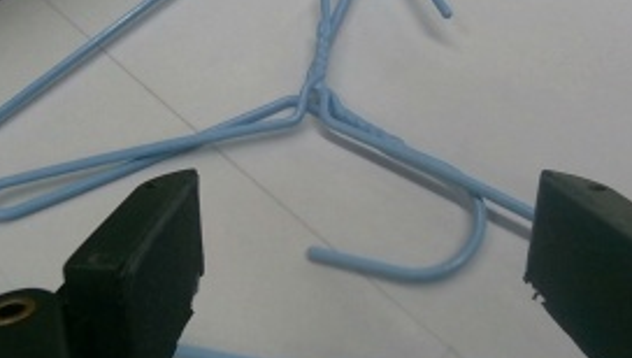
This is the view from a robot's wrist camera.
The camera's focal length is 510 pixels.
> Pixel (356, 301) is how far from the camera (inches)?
Roughly 6.8 inches.
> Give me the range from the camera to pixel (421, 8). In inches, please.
It's roughly 9.5 inches from the lens.
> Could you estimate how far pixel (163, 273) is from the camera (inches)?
I'd say 3.2 inches.
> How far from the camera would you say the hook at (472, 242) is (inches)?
Its depth is about 7.0 inches.
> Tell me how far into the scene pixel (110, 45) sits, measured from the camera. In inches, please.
9.8 inches or so.
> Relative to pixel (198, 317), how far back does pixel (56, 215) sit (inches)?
Pixel (56, 215) is farther by 1.1 inches.
